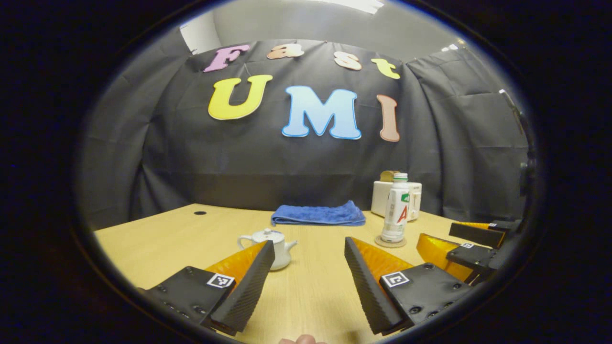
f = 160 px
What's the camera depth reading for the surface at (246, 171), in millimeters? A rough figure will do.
678
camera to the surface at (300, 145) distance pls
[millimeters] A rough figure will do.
699
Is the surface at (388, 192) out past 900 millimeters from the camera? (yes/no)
No
